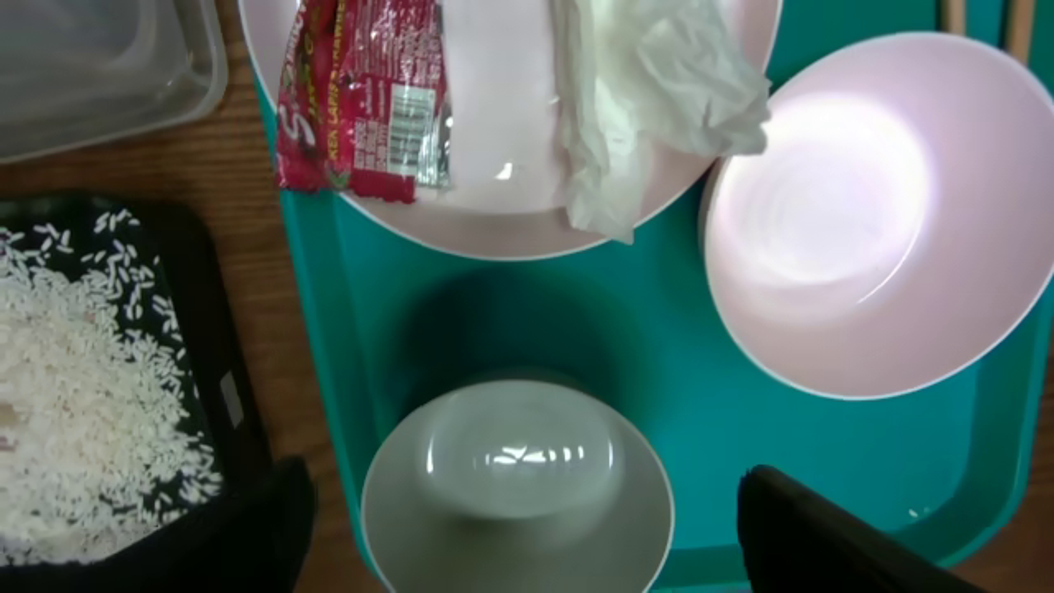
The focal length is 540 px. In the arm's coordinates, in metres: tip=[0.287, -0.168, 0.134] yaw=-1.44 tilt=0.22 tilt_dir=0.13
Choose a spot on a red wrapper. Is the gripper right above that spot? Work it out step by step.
Red wrapper: pixel (356, 99)
Going straight down, the gripper lands at: (526, 300)
Gap right in the picture ≈ -0.061 m
Gap up in the picture ≈ 0.079 m
Picture right, in the arm's axes = (cos(yaw), sin(yaw)) = (cos(-1.44), sin(-1.44)) = (0.130, -0.991)
Picture up, in the arm's axes = (-sin(yaw), cos(yaw)) = (0.991, 0.130)
Move = gap right × picture right + gap up × picture up = -0.061 × (0.130, -0.991) + 0.079 × (0.991, 0.130) = (0.070, 0.071) m
New position = tip + move = (0.287, -0.168) + (0.070, 0.071) = (0.357, -0.097) m
Distance to move = √(0.070² + 0.071²) = 0.100 m
Lined up (within 0.02 m)? 0.100 ≥ 0.02, so no
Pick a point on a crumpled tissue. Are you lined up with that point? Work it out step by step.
Crumpled tissue: pixel (649, 99)
Going straight down, the gripper lands at: (526, 300)
Gap right in the picture ≈ 0.039 m
Gap up in the picture ≈ 0.078 m
Picture right, in the arm's axes = (cos(yaw), sin(yaw)) = (cos(-1.44), sin(-1.44)) = (0.130, -0.991)
Picture up, in the arm's axes = (-sin(yaw), cos(yaw)) = (0.991, 0.130)
Move = gap right × picture right + gap up × picture up = 0.039 × (0.130, -0.991) + 0.078 × (0.991, 0.130) = (0.082, -0.029) m
New position = tip + move = (0.287, -0.168) + (0.082, -0.029) = (0.369, -0.197) m
Distance to move = √(0.082² + (-0.029)²) = 0.087 m
Lined up (within 0.02 m)? 0.087 ≥ 0.02, so no
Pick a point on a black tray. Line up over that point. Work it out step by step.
Black tray: pixel (208, 305)
Going straight down, the gripper lands at: (526, 300)
Gap right in the picture ≈ -0.130 m
Gap up in the picture ≈ -0.001 m
Picture right, in the arm's axes = (cos(yaw), sin(yaw)) = (cos(-1.44), sin(-1.44)) = (0.130, -0.991)
Picture up, in the arm's axes = (-sin(yaw), cos(yaw)) = (0.991, 0.130)
Move = gap right × picture right + gap up × picture up = -0.130 × (0.130, -0.991) + (-0.001) × (0.991, 0.130) = (-0.018, 0.129) m
New position = tip + move = (0.287, -0.168) + (-0.018, 0.129) = (0.269, -0.039) m
Distance to move = √((-0.018)² + 0.129²) = 0.130 m
Lined up before moving (within 0.02 m)? 0.130 ≥ 0.02, so no
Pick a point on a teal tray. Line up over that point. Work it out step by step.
Teal tray: pixel (330, 282)
Going straight down, the gripper lands at: (526, 300)
Gap right in the picture ≈ -0.083 m
Gap up in the picture ≈ 0.008 m
Picture right, in the arm's axes = (cos(yaw), sin(yaw)) = (cos(-1.44), sin(-1.44)) = (0.130, -0.991)
Picture up, in the arm's axes = (-sin(yaw), cos(yaw)) = (0.991, 0.130)
Move = gap right × picture right + gap up × picture up = -0.083 × (0.130, -0.991) + 0.008 × (0.991, 0.130) = (-0.003, 0.083) m
New position = tip + move = (0.287, -0.168) + (-0.003, 0.083) = (0.284, -0.085) m
Distance to move = √((-0.003)² + 0.083²) = 0.083 m
Lined up before moving (within 0.02 m)? 0.083 ≥ 0.02, so no
